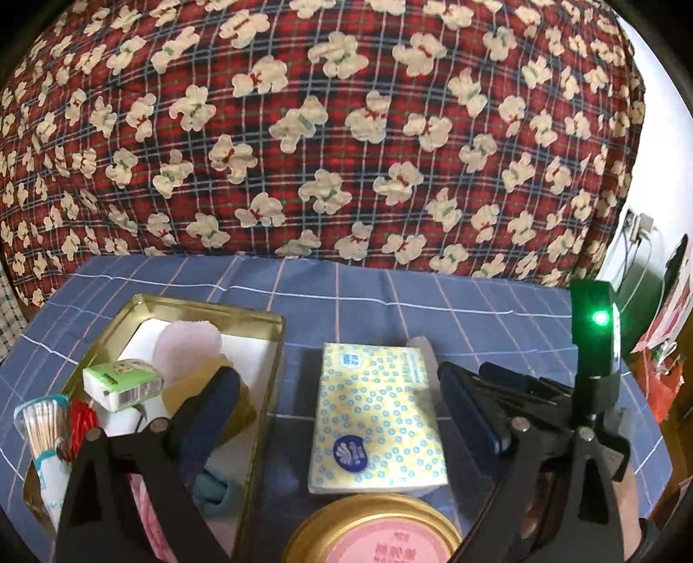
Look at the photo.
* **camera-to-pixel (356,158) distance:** 33 centimetres
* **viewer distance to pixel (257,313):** 25 centimetres
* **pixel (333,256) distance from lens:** 45 centimetres
